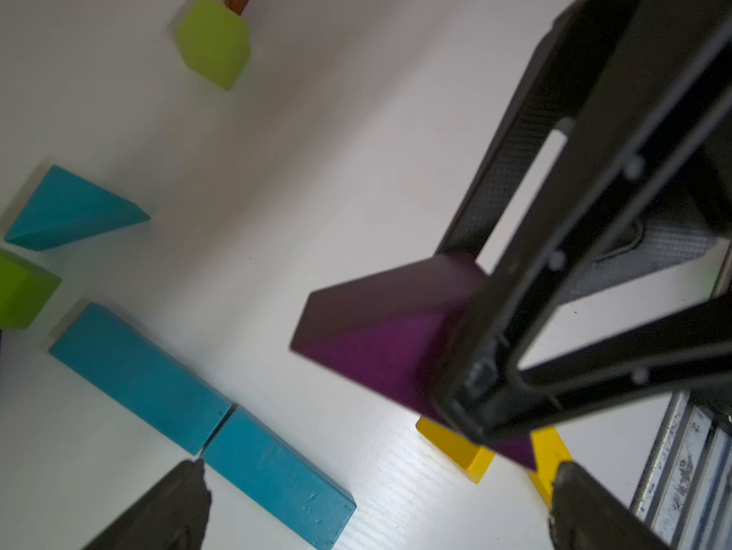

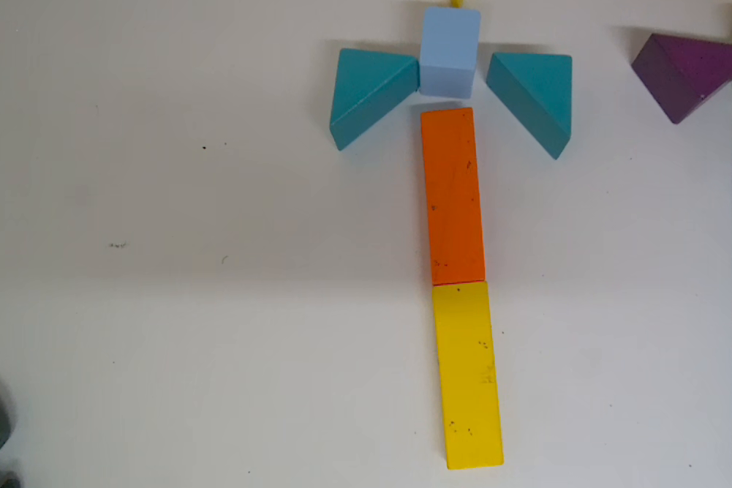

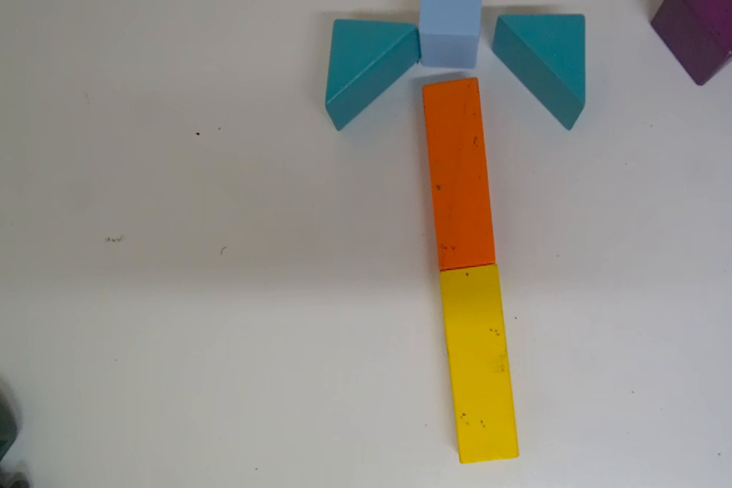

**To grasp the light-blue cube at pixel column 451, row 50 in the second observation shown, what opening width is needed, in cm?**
2.9

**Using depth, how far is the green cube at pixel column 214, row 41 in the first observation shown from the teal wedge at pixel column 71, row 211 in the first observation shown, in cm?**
11.7

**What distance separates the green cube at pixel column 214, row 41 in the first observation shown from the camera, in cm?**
21.6

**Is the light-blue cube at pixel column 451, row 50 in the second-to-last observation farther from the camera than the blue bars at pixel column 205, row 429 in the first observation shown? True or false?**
true

